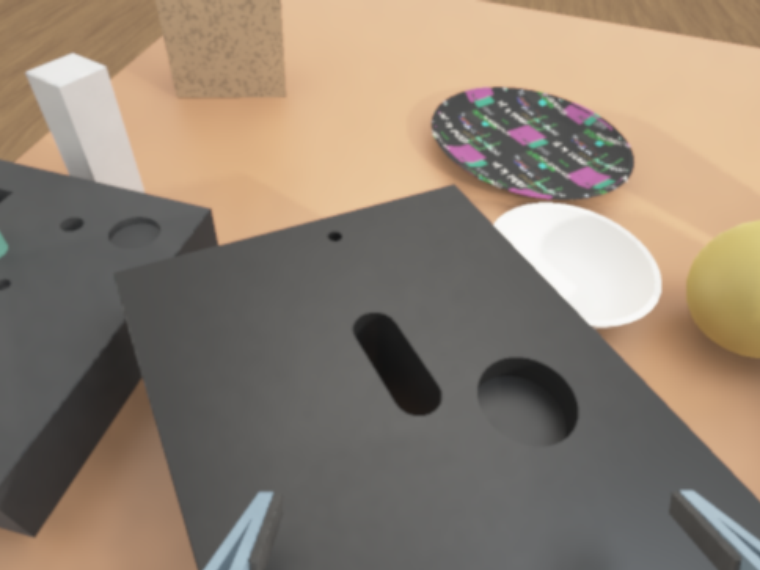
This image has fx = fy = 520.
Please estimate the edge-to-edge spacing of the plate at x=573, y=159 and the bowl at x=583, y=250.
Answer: 1.0 inches
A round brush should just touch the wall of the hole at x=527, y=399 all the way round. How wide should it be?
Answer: 1.3 inches
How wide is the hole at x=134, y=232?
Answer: 0.9 inches
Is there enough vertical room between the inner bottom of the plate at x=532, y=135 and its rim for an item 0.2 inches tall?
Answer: yes
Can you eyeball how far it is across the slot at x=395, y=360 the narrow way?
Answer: 0.6 inches
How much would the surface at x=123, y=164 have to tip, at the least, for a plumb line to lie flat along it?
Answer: 0 degrees
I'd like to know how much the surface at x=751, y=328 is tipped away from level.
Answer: 90 degrees
